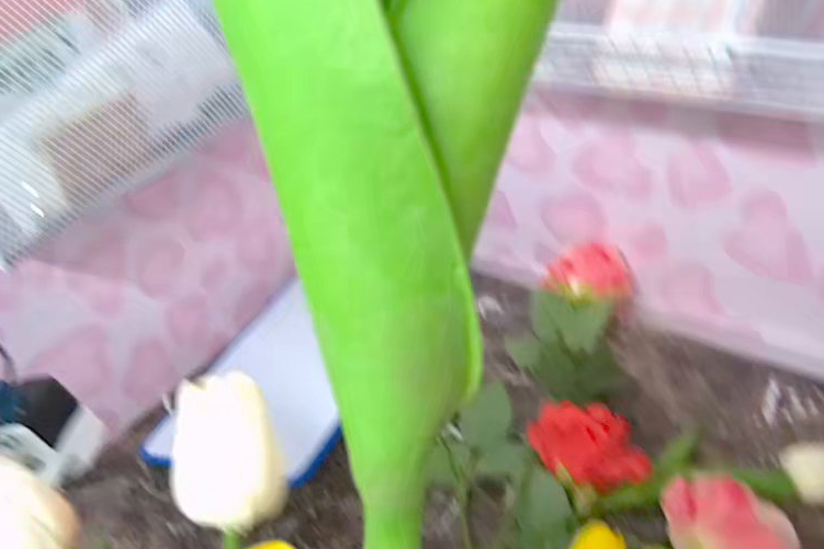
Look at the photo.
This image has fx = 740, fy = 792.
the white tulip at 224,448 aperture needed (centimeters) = 3.4
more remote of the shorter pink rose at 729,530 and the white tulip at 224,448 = shorter pink rose
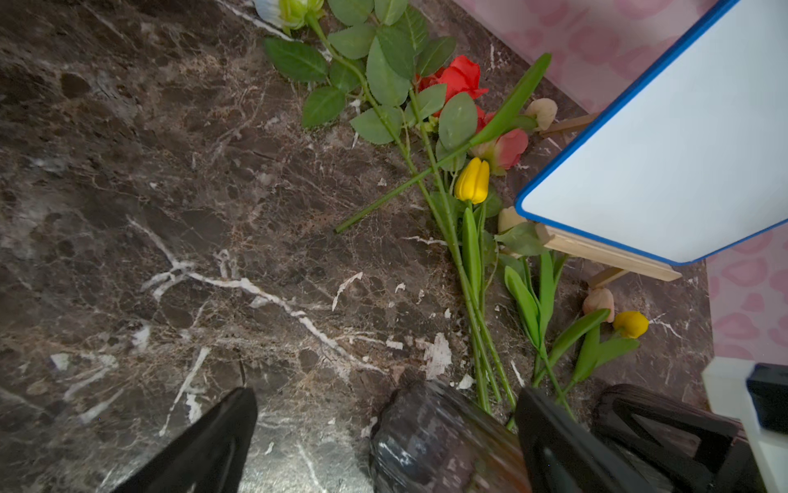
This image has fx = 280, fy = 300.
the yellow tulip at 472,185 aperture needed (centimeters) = 3.2
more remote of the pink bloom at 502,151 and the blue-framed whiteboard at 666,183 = pink bloom
